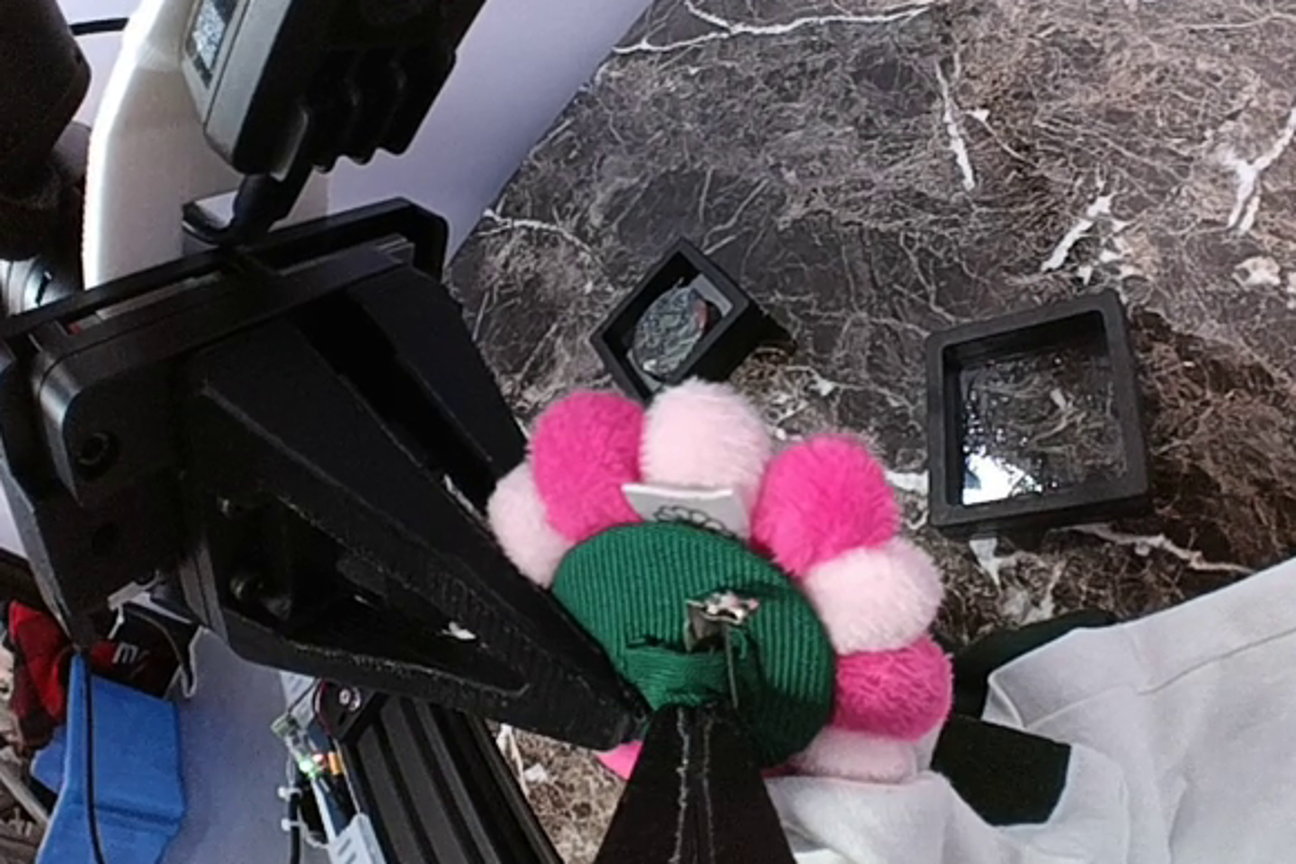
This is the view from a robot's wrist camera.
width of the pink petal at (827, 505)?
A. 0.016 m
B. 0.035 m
A
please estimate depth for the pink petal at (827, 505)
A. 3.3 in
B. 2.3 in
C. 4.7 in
A
